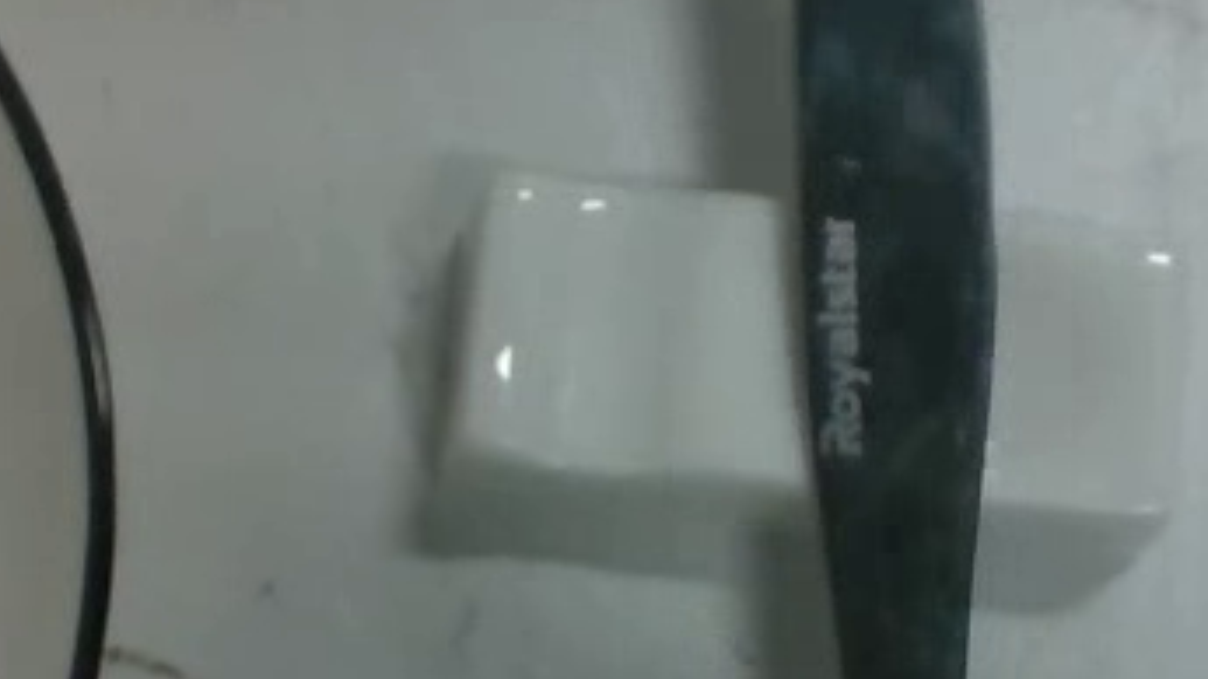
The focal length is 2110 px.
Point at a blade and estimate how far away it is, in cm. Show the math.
Position in the image: (898, 197)
Edge pixels: (809, 366), (987, 364)
Apparent size = √((987 − 809)² + (366 − 364)²) = 178 px
Real size ≈ 1.5 cm
Distance = focal length × real size ÷ apparent size = 2110 × 1.5 ÷ 178 = 17.8 cm
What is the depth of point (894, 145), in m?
0.183
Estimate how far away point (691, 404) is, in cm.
19.9
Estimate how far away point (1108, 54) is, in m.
0.225
